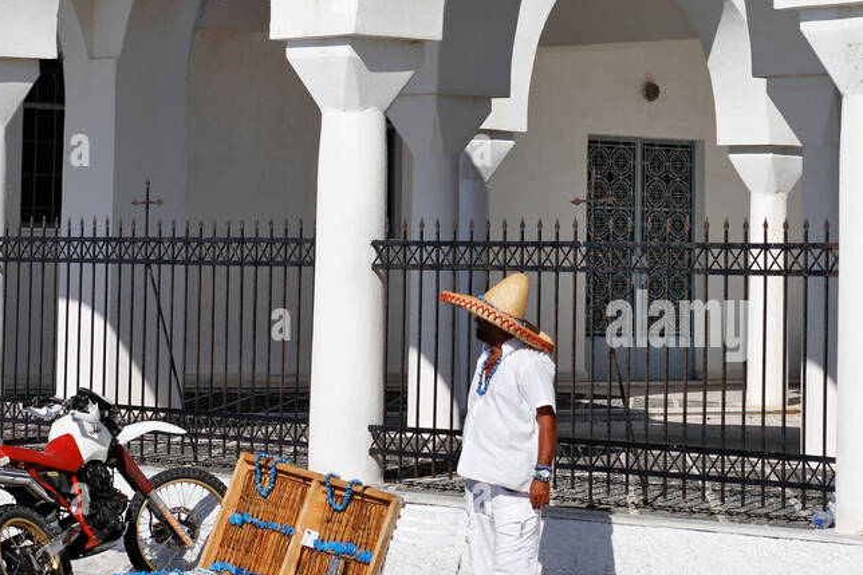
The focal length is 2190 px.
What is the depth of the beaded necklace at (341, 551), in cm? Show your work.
Edges: (312, 541), (372, 556)
True size ≈ 24.2 cm
Size in pixels = sqrt((372 - 312)^2 + (556 - 541)^2) = 62 px
Depth = focal length * true size / size in pixels = 2190 * 24.2 / 62 = 854.8 cm
